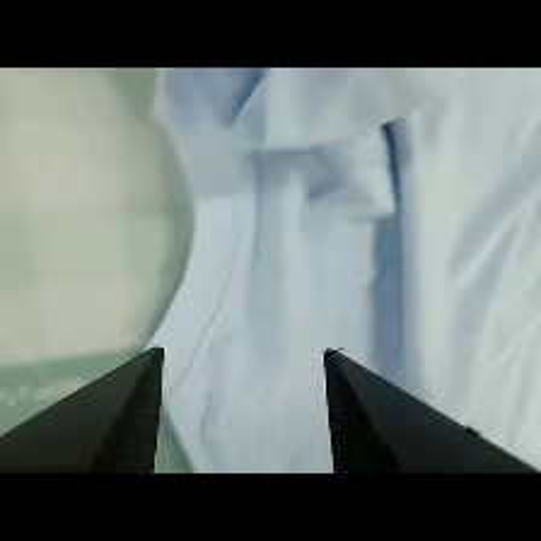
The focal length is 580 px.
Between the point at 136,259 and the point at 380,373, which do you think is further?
the point at 380,373

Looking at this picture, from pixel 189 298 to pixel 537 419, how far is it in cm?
34.6

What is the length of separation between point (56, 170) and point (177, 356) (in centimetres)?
11.6

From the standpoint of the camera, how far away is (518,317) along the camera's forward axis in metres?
0.425

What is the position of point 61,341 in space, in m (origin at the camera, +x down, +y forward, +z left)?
(0.030, 0.278, 0.091)

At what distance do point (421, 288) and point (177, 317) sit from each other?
163mm

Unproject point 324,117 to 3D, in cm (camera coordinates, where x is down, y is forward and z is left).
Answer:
(-8.3, 29.5, -3.7)

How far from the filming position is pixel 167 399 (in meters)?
0.318

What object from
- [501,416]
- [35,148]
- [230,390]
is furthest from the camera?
[501,416]

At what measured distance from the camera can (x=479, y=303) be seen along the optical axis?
40.1 cm

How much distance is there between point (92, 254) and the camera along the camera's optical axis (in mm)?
269

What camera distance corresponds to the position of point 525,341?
17.32 inches

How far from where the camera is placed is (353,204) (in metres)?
0.323

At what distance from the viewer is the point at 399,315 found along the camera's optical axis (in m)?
0.372

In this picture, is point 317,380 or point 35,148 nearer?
point 35,148

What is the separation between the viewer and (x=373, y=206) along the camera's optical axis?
329 millimetres

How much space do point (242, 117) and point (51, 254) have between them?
0.358ft

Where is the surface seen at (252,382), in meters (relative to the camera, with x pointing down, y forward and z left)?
(0.060, 0.340, 0.000)

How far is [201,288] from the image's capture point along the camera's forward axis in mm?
301

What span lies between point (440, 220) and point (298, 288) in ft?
0.336

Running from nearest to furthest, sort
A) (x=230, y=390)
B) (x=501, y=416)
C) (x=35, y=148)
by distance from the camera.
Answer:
(x=35, y=148), (x=230, y=390), (x=501, y=416)

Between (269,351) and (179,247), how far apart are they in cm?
8.9

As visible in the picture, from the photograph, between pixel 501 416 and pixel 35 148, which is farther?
pixel 501 416
